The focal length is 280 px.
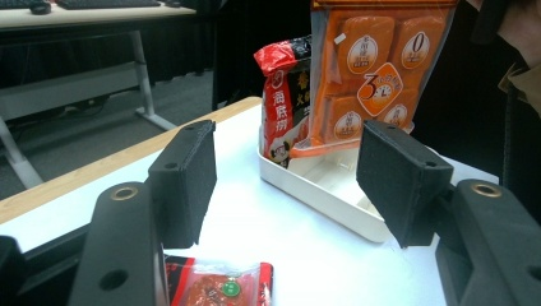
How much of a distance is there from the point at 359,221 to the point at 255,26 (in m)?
1.409

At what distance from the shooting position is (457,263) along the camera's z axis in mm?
70

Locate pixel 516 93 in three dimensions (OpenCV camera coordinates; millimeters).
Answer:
(320, -78, 358)

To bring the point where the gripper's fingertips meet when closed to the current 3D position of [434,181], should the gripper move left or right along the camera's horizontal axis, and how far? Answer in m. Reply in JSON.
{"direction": "right", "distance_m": 0.041}

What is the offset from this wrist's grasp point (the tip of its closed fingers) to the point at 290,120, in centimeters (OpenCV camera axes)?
(2.4, -4.3, 29.6)

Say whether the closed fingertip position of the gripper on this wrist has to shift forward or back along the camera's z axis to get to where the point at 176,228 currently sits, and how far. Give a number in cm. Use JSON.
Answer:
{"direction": "back", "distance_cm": 2.9}

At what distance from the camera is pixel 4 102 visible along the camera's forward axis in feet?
4.327

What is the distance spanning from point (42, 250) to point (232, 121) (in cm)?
56.2

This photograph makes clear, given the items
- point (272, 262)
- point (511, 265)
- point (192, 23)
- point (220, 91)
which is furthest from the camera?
point (220, 91)

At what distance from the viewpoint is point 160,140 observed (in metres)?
0.548

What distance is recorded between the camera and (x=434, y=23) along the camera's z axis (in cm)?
29.3

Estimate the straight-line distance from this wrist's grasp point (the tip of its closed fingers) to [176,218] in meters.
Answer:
0.049

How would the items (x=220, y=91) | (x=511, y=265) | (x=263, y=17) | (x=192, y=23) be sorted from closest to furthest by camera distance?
(x=511, y=265), (x=192, y=23), (x=263, y=17), (x=220, y=91)

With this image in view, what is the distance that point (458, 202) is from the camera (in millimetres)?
70

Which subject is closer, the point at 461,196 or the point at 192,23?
the point at 461,196

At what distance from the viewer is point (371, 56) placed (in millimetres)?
292

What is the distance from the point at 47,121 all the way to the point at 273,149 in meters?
2.070

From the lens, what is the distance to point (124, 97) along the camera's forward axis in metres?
2.216

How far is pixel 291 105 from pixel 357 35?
0.466 feet

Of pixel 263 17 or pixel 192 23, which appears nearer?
pixel 192 23

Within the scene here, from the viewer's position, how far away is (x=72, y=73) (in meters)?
1.812

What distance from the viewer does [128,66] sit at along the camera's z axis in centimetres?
171.7

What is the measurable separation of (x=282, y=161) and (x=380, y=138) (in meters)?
0.332

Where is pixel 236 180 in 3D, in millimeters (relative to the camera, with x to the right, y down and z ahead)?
(-55, 43, 448)

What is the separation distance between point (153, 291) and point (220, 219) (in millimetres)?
339

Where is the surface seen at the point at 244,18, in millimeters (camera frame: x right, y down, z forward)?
(-139, -719, 1470)

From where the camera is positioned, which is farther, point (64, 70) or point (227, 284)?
point (64, 70)
